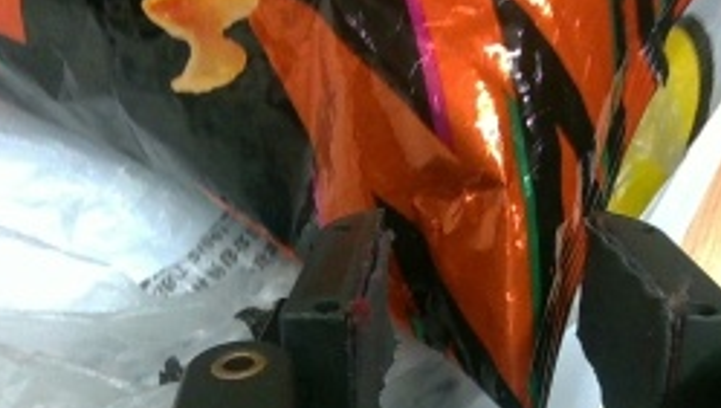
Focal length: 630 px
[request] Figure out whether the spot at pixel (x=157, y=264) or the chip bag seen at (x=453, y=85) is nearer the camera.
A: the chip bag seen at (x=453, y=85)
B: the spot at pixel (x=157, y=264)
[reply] A: the chip bag seen at (x=453, y=85)
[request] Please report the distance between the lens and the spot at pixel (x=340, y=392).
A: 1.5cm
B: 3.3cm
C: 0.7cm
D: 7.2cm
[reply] D: 7.2cm
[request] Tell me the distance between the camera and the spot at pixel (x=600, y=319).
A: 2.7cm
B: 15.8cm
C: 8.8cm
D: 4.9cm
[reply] C: 8.8cm
